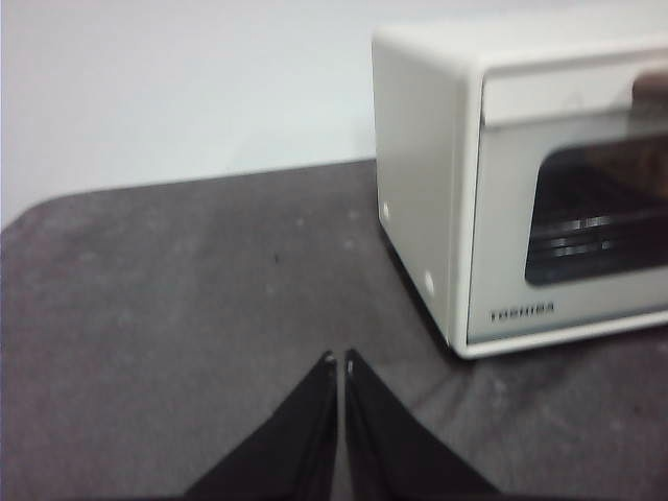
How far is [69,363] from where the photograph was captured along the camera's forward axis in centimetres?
36.7

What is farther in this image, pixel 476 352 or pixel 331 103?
pixel 331 103

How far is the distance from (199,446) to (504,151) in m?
0.242

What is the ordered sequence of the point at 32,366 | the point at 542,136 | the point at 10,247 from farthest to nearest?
the point at 10,247
the point at 32,366
the point at 542,136

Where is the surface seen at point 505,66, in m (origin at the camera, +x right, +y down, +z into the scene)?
(0.073, -0.082, 0.212)

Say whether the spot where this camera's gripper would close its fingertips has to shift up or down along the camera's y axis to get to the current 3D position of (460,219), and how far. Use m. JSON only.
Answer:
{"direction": "up", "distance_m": 0.043}

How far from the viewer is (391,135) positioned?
0.366 meters

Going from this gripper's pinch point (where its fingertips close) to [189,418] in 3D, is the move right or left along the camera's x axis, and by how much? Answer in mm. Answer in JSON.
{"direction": "left", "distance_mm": 99}

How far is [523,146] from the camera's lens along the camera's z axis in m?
0.234

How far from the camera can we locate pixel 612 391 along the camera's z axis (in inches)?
11.83

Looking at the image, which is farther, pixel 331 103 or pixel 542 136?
pixel 331 103

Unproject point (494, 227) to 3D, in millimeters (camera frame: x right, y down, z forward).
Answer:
(82, -13, 255)

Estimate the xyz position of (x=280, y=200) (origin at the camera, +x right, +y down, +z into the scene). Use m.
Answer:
(-0.080, -0.065, 0.616)

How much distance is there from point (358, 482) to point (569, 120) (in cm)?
20.5

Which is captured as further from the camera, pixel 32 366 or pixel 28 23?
pixel 28 23

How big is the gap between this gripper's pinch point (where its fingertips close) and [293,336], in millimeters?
248

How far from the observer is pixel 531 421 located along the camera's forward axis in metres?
0.286

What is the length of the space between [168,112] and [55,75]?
14.2cm

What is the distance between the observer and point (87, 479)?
10.85 inches

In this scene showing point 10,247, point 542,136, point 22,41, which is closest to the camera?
point 542,136

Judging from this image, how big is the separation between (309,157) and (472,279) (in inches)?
19.55

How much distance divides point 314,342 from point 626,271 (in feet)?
0.710

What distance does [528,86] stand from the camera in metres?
0.218

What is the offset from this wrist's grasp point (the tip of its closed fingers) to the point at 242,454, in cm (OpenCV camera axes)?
(-1.5, 0.5, -5.8)

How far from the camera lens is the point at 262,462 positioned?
72 millimetres

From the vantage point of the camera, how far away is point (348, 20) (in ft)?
2.103

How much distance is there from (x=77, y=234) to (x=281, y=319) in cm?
33.1
